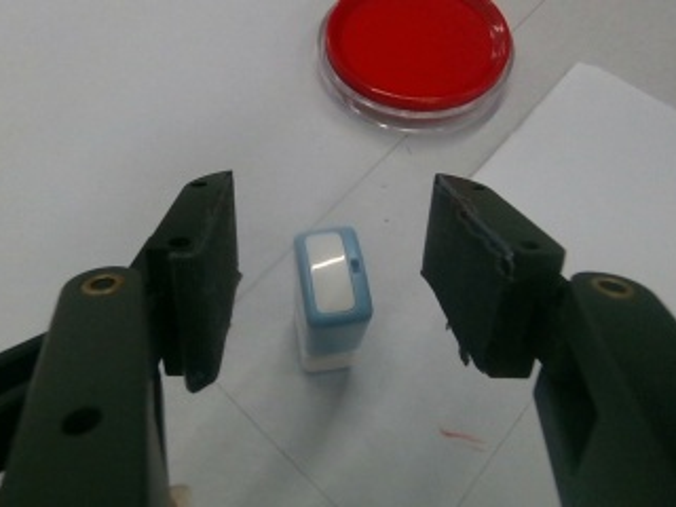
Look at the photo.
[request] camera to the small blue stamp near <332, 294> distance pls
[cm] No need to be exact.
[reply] Close to 10 cm.
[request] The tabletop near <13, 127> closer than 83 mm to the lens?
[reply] No
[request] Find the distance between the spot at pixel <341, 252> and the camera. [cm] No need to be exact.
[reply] It's about 10 cm away.
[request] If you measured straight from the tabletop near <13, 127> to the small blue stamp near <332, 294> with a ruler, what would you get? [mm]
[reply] I'd say 168 mm.
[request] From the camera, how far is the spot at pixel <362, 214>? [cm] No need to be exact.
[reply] About 17 cm from the camera.
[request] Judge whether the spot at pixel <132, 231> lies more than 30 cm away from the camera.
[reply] No
